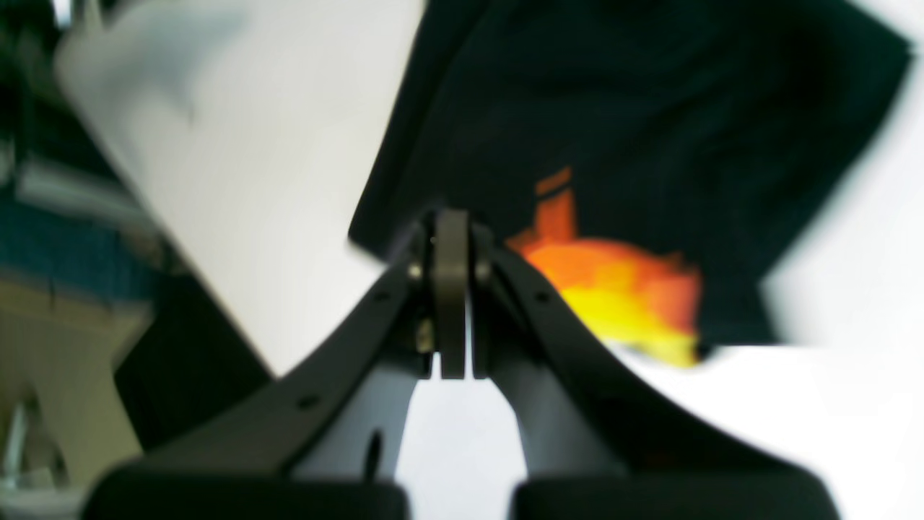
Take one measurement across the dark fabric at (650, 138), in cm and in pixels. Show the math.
Actual size ≈ 21.2 cm
Edge pixels: (405, 74), (833, 187)
Apparent size = √((833 - 405)² + (187 - 74)²) = 443 px
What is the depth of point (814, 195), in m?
0.146
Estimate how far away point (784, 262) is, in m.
0.144
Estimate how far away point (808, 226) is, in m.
0.143
